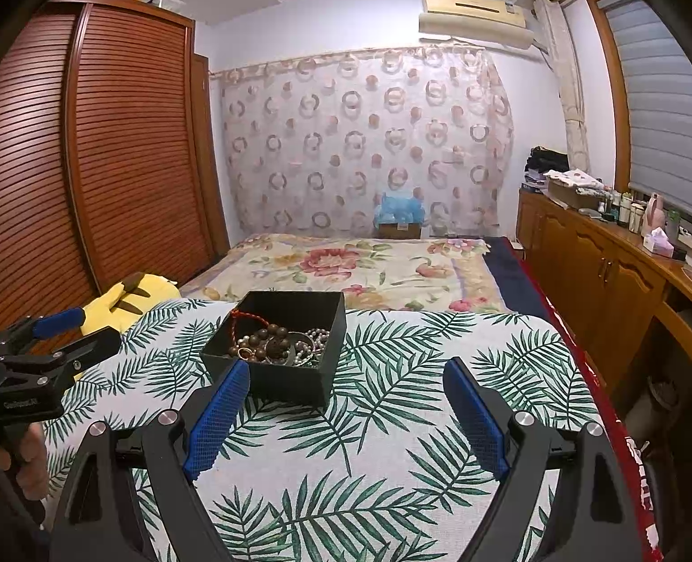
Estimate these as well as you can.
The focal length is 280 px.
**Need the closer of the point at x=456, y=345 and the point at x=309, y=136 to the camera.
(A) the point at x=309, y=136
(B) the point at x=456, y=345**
B

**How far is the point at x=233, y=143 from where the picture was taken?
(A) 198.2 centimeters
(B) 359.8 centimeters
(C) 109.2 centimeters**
A

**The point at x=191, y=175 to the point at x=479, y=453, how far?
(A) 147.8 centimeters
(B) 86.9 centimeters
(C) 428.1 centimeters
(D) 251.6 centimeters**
A

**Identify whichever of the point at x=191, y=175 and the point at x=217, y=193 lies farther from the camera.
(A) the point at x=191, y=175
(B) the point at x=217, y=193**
B

